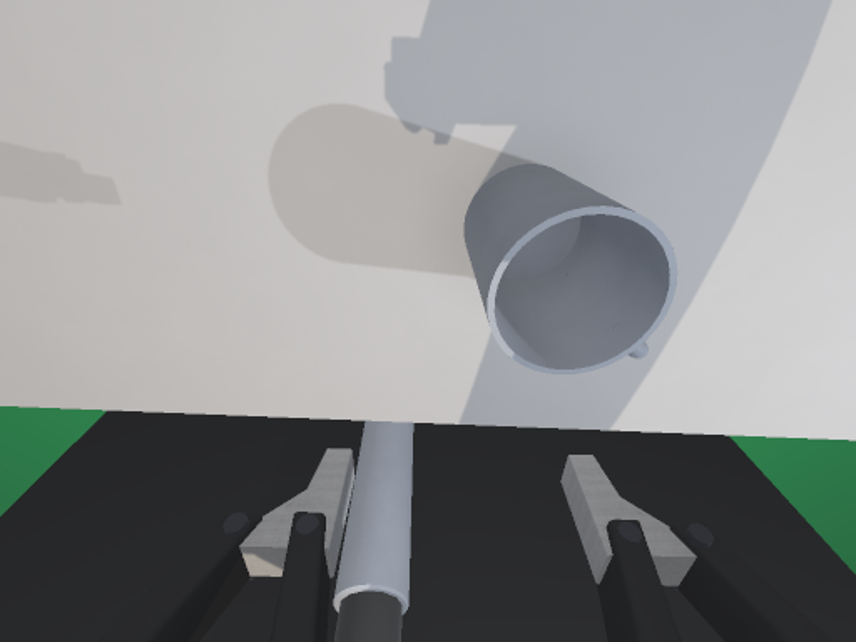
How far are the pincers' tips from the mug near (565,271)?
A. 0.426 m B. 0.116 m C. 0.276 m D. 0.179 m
D. 0.179 m
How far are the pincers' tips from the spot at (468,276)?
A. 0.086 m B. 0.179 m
B. 0.179 m
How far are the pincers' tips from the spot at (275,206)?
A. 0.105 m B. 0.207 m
B. 0.207 m
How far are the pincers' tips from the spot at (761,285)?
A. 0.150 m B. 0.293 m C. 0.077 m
B. 0.293 m
